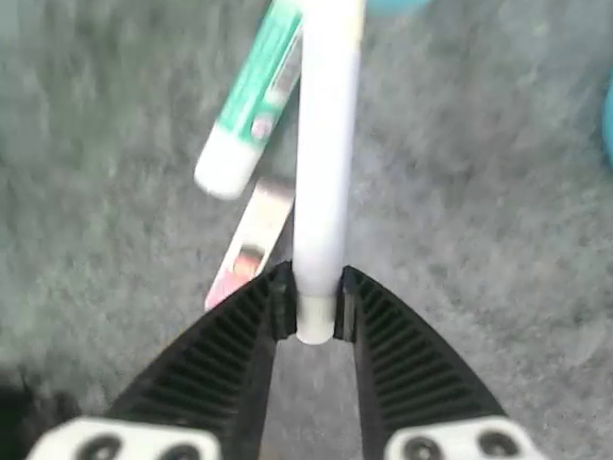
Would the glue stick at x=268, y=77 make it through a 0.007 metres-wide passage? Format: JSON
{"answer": false}
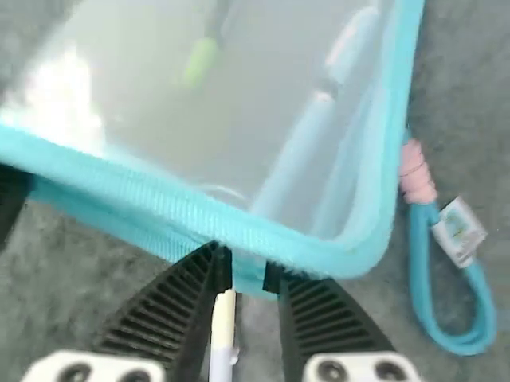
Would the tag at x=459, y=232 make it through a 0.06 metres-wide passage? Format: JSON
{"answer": true}
